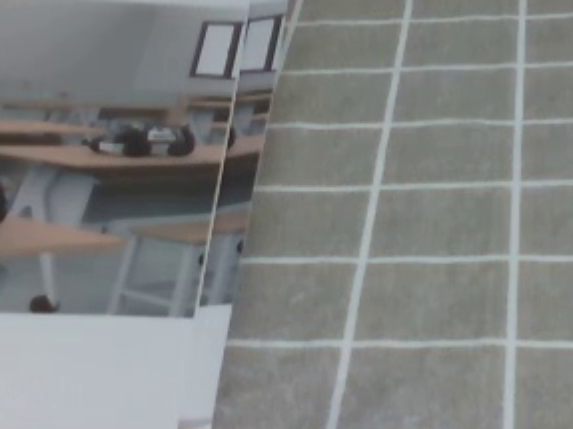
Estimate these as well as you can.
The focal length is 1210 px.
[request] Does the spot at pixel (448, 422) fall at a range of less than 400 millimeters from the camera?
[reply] yes
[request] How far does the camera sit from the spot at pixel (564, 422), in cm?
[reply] about 32.2 centimeters
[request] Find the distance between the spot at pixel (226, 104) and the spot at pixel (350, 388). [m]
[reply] about 0.147 meters
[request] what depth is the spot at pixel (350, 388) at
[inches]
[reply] about 13.5 inches
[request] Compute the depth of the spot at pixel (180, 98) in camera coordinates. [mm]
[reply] about 458 millimeters
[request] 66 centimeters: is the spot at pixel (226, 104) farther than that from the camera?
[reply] no
